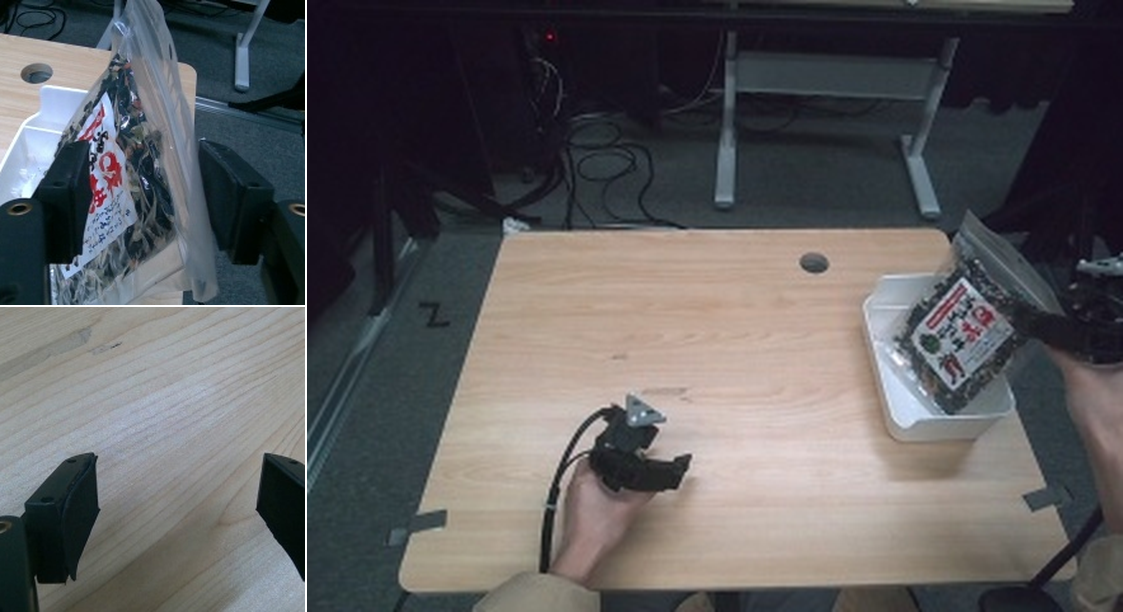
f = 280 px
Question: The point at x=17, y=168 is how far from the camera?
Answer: It's about 0.29 m away.

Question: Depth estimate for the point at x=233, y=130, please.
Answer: I'd say 1.26 m.

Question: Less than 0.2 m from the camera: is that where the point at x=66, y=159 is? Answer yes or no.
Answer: yes

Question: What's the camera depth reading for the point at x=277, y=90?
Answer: Roughly 1.46 m from the viewpoint.

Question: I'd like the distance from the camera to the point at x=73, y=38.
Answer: 1.48 m, roughly.

